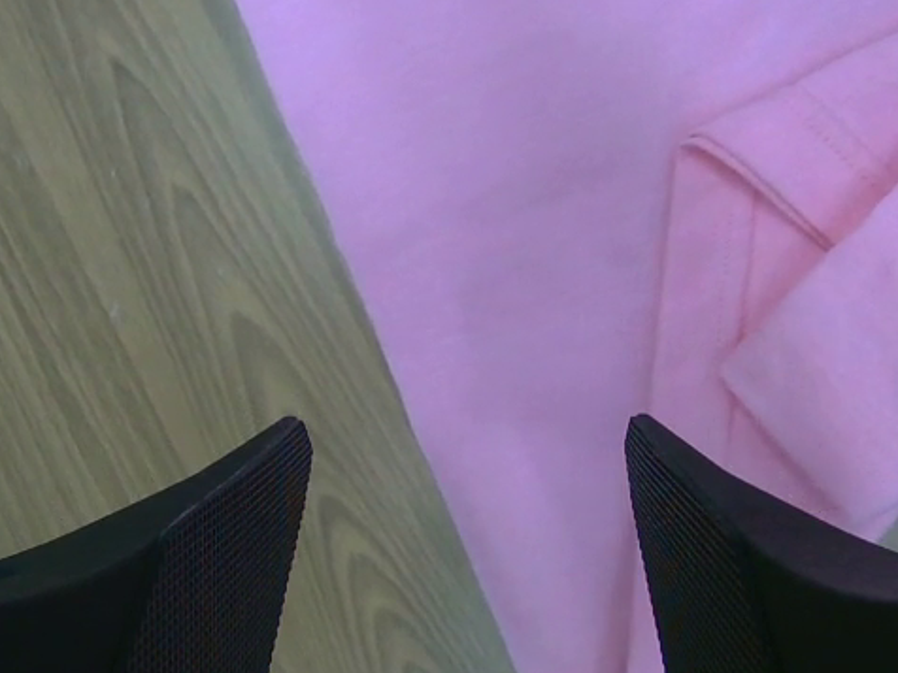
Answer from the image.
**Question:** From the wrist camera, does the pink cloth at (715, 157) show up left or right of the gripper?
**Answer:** My answer: right.

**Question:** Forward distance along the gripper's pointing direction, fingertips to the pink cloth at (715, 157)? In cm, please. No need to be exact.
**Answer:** Looks like 8 cm.

